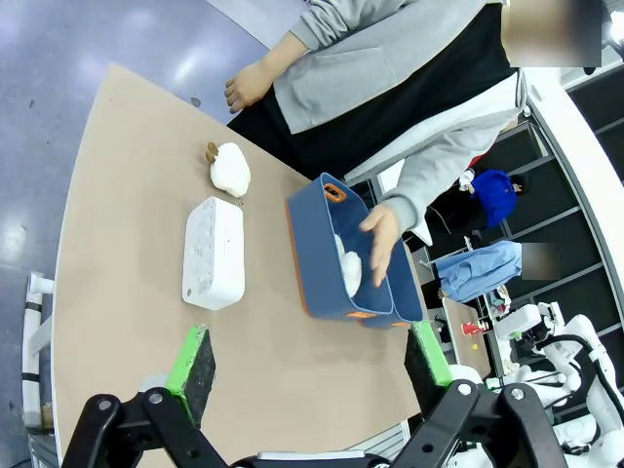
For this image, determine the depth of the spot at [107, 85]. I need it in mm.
418 mm
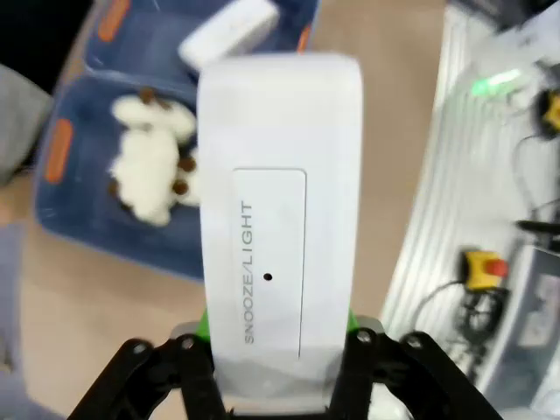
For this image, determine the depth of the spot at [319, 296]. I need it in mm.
96 mm
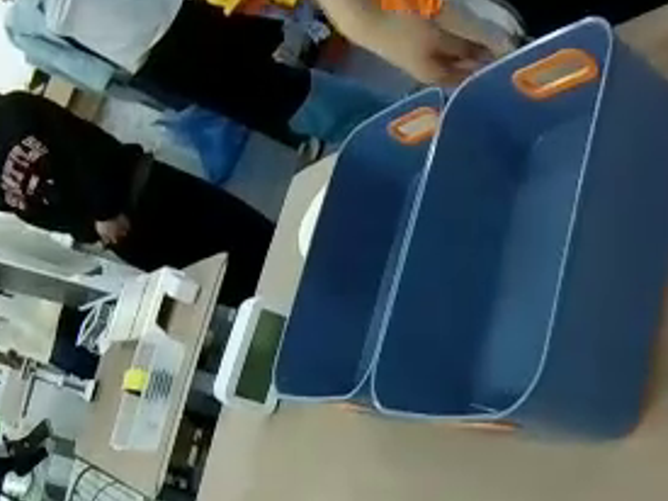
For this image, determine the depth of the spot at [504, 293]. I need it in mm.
692 mm
